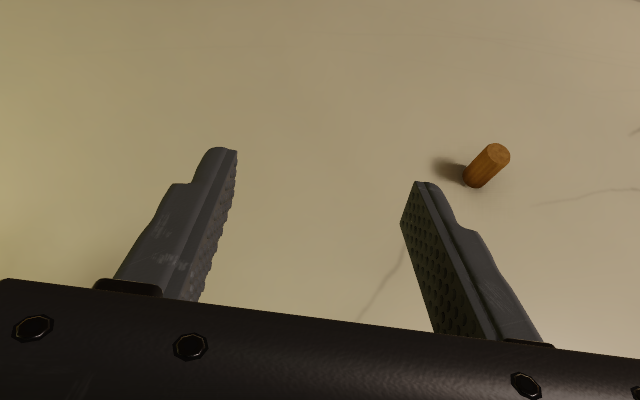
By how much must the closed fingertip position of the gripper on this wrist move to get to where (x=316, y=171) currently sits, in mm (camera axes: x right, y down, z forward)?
(-4, -21, 207)

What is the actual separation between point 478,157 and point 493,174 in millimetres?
19

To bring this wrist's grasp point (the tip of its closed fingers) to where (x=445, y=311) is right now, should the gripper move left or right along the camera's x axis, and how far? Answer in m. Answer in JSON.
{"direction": "right", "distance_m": 0.032}

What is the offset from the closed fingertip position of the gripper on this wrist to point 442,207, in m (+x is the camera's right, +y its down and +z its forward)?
(0.039, 0.007, -0.017)

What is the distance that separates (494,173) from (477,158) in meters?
0.019

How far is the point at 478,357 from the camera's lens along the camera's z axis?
6.6 centimetres

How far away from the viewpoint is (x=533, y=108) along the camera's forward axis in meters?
0.439

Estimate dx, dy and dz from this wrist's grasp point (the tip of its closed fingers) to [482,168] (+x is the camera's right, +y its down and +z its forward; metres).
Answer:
(0.139, -0.023, 0.201)

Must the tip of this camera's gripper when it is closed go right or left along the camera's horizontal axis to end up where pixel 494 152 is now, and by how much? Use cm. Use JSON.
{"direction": "right", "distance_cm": 14.6}

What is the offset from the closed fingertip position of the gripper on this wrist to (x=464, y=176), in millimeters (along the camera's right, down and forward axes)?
(132, -17, 225)

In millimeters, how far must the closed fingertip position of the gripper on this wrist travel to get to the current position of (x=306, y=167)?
209

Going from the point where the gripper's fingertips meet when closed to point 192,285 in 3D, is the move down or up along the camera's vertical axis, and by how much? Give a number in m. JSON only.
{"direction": "down", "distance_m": 0.024}

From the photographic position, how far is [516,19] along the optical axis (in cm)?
50.2

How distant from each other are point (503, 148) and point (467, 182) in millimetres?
44

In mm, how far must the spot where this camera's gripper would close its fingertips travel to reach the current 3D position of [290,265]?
176

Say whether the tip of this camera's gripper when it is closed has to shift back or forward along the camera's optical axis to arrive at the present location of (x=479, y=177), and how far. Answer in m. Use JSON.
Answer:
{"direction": "forward", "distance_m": 0.210}

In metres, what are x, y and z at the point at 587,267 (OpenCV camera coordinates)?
(0.237, 0.060, 0.363)

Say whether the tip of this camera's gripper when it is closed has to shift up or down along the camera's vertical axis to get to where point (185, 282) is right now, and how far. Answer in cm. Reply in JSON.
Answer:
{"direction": "down", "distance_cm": 2.1}

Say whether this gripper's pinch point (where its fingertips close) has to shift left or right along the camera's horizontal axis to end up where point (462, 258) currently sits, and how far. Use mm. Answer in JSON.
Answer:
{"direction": "right", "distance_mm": 38}

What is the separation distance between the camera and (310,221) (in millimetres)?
337
